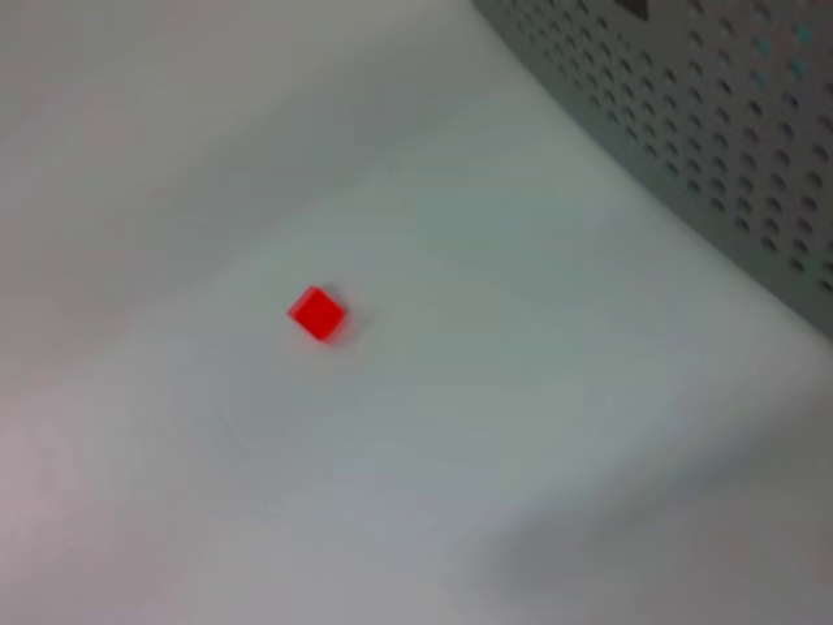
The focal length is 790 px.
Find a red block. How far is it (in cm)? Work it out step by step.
Position in the image: (316, 311)
Endpoints: (300, 298), (336, 329)
Apparent span = √((336 - 300)² + (329 - 298)²) = 48 px
Real span ≈ 1.9 cm
Distance from the camera = focal length × real span / apparent span = 790 × 1.9 / 48 = 31.3 cm
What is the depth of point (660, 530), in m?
0.248
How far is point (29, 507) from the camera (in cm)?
33.0
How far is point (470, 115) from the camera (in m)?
0.349
